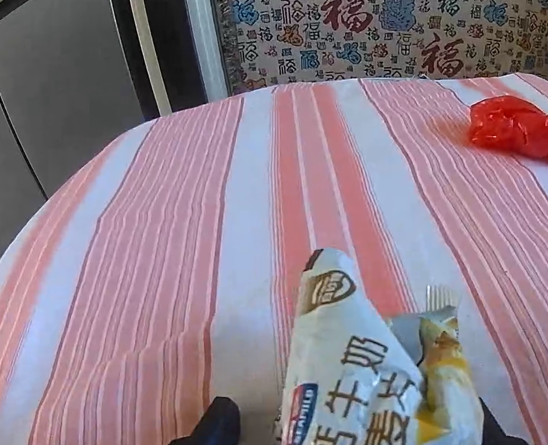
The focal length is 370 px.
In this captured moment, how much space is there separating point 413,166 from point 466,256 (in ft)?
0.281

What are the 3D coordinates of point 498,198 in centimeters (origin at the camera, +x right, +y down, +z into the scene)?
(13.3, -2.0, 19.6)

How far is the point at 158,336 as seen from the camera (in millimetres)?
162

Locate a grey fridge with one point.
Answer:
(9,54)

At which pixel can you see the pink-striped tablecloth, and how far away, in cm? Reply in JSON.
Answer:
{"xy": [111, 306], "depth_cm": 18.2}

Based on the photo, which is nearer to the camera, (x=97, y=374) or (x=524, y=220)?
(x=97, y=374)

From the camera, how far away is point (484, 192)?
0.202m

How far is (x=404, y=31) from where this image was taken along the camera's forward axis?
77.6cm

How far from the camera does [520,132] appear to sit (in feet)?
0.711

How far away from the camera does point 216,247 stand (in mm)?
201

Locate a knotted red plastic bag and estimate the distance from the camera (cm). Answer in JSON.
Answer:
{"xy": [534, 129], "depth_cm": 21.1}

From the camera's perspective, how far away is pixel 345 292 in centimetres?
9.0

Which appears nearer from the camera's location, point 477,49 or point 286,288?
point 286,288

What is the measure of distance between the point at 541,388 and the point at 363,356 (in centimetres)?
9.4

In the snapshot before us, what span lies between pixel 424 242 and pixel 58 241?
0.810 feet

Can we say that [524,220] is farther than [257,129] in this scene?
No

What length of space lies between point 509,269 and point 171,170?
23.8 cm

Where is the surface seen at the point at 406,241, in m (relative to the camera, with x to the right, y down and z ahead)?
(0.067, 0.008, 0.180)

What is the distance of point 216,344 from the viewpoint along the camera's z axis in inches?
6.01

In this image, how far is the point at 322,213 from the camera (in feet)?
0.680
